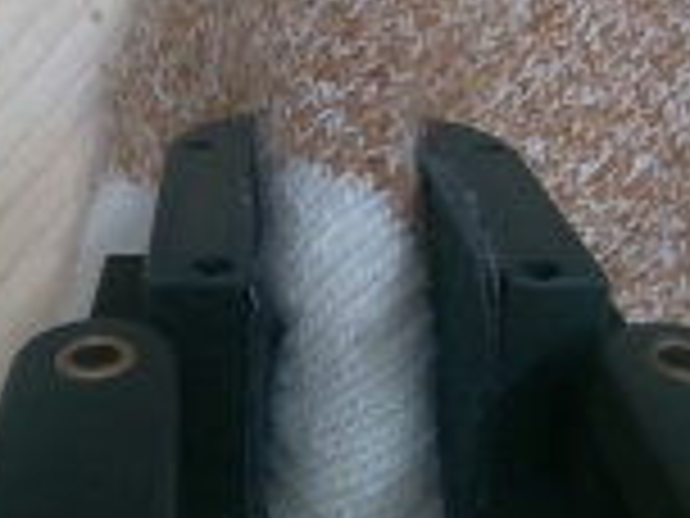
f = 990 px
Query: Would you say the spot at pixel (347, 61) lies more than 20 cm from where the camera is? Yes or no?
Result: No.
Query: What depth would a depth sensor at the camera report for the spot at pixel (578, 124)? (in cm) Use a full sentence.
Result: The distance from the camera to the spot at pixel (578, 124) is 10.4 cm.
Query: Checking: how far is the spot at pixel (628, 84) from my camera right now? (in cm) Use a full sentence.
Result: From where the picture was taken, the spot at pixel (628, 84) is about 10.8 cm away.
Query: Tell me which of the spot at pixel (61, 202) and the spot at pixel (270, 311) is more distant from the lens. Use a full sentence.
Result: Of the spot at pixel (61, 202) and the spot at pixel (270, 311), the one farther from the camera is the spot at pixel (61, 202).
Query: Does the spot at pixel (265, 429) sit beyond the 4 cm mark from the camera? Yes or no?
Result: Yes.
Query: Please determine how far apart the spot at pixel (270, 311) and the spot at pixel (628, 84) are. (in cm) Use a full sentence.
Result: From the spot at pixel (270, 311) to the spot at pixel (628, 84) it is 4.7 cm.
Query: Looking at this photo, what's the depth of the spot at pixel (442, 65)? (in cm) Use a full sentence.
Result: The distance between the lens and the spot at pixel (442, 65) is 10.1 cm.
